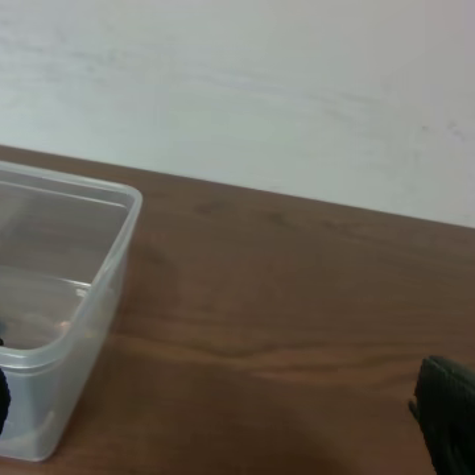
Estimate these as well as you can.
How far do I shift left or right to line up with the container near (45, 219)? Round it.
Left 13 centimeters.
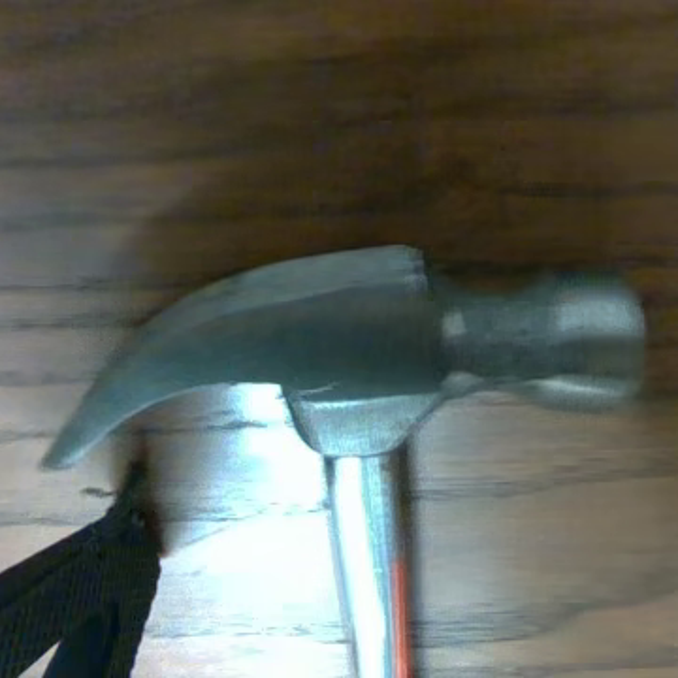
How far do I shift left or right to line up with the hammer? Round it.
Left 1 centimeter.
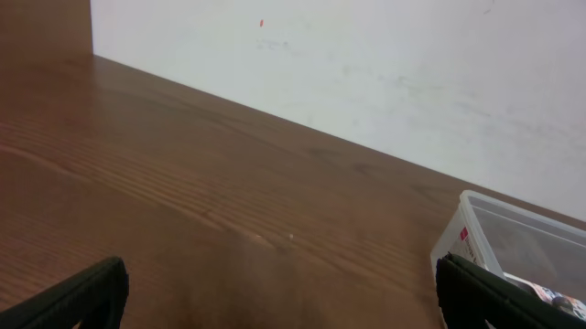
How far do I shift left or right to line up with the container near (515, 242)? Round it.
Right 28 centimeters.
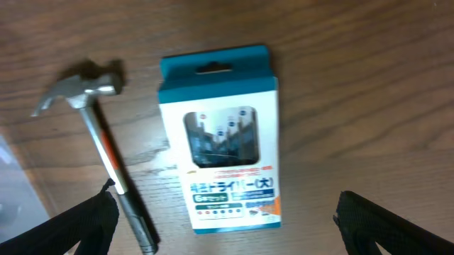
How far do I shift left or right to line up with the hammer? Round it.
Left 10 centimeters.
